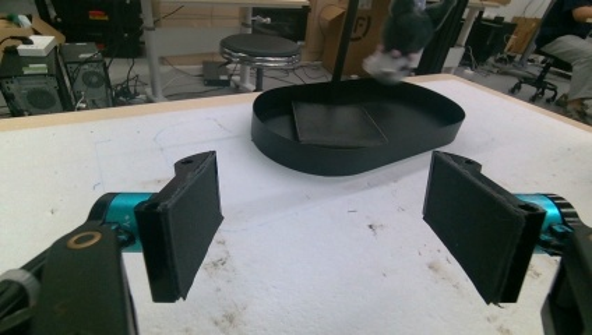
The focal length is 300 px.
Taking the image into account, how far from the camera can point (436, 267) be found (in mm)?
215

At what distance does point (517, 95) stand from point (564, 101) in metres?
0.382

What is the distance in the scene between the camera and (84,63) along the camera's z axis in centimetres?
129.5

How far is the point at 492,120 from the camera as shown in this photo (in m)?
0.472

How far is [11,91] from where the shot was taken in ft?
3.497

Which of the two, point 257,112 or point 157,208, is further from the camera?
point 257,112

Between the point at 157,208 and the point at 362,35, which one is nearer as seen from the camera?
the point at 157,208

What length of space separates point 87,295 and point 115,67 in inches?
95.33

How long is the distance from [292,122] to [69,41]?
2.550 metres

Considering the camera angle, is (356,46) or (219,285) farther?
(356,46)

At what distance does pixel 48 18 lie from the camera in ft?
6.937

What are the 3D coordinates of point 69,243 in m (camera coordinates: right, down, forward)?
(-0.047, 0.016, 0.062)

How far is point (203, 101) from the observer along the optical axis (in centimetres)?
39.7

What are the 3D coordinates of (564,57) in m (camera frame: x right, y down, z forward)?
(2.223, -0.909, 2.493)

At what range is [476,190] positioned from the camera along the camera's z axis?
81mm

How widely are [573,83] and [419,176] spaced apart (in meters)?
3.077

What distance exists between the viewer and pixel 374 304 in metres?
0.185
